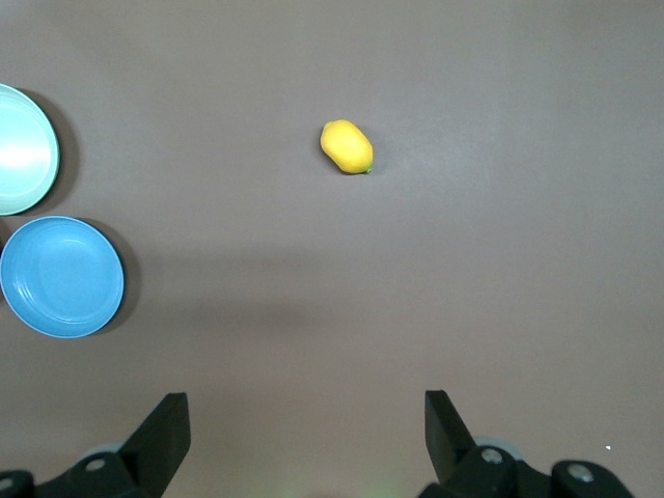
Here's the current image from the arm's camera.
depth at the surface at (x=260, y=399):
68.1 cm.
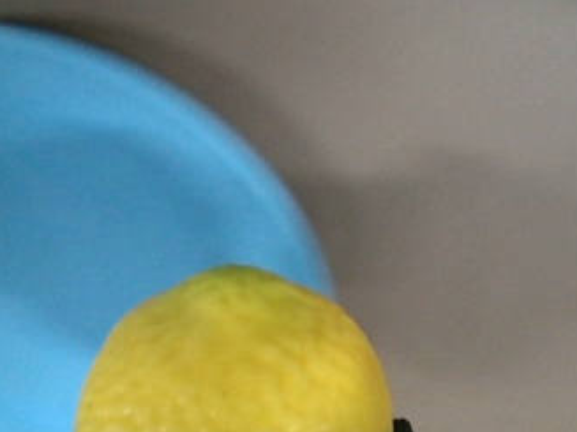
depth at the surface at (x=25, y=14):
20.3 cm.
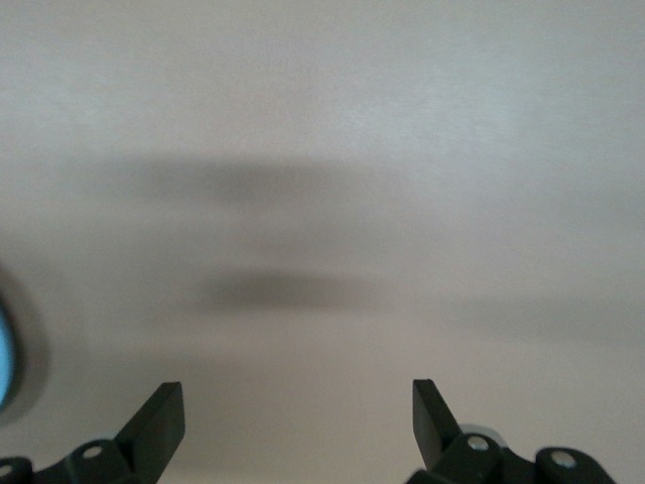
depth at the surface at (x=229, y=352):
33.6 cm.
